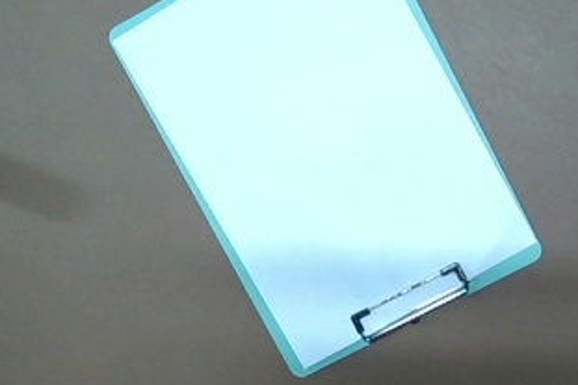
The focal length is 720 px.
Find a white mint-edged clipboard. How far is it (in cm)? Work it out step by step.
Pixel: (296, 84)
Endpoints: (199, 203), (452, 73)
Span in pixels = sqrt((452 - 199)^2 + (203 - 73)^2) = 284 px
Physical span: about 22.0 cm
Depth = focal length * physical span / span in pixels = 720 * 22.0 / 284 = 55.8 cm
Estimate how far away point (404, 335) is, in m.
0.573
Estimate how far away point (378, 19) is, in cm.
54.1
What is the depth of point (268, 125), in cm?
55.4
